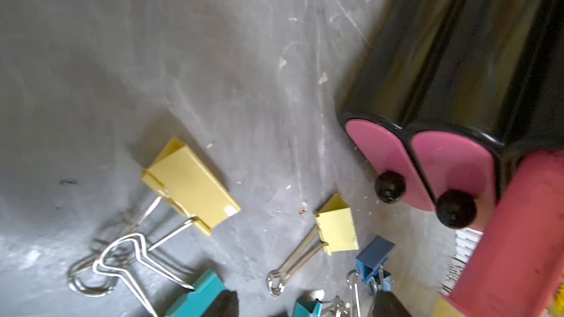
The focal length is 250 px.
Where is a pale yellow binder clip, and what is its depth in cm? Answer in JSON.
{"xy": [331, 237], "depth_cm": 24.6}
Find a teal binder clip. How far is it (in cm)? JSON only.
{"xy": [306, 313], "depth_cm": 23.9}
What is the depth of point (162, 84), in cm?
13.0
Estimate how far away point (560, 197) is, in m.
0.116
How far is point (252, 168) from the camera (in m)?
0.178
